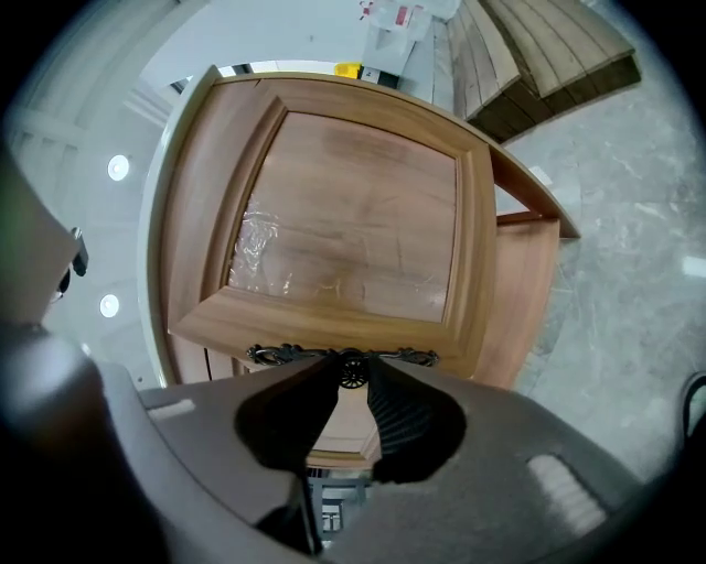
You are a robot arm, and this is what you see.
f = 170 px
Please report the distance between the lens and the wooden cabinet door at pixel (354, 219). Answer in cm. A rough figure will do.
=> 15
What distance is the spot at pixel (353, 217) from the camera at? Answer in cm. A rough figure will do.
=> 15
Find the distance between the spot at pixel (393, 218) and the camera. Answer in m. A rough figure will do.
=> 0.16
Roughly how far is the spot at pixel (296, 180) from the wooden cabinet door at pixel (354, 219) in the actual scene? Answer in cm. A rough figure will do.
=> 7
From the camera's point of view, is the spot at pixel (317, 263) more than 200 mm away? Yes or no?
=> no
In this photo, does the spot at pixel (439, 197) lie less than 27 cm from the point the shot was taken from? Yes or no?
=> yes
